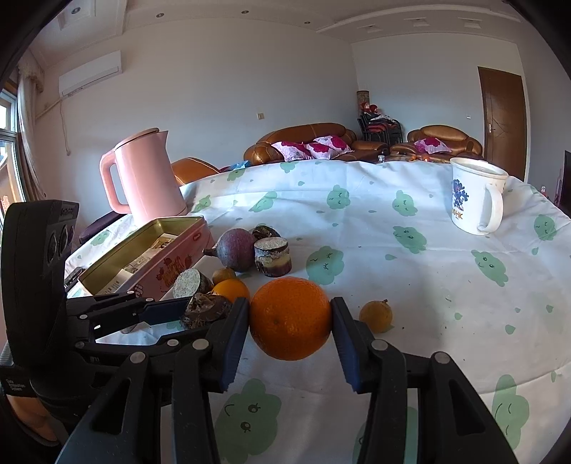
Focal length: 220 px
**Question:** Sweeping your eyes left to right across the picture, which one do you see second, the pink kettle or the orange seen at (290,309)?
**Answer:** the orange

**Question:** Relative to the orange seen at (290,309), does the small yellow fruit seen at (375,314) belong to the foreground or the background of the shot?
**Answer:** the background

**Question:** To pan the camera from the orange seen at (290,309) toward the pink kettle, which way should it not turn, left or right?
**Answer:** right

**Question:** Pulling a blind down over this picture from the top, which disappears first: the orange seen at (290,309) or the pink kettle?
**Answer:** the pink kettle

